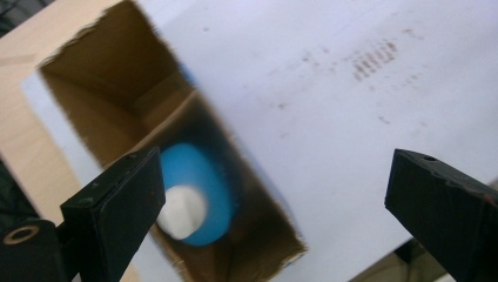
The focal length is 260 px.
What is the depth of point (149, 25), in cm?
24.9
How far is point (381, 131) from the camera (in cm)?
35.9
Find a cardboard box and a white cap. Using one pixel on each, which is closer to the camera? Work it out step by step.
Cardboard box: at (128, 101), depth ≈ 34.9 cm
White cap: at (182, 214), depth ≈ 16.1 cm
Comparison: 16.1 < 34.9
Answer: white cap
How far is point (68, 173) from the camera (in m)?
0.383
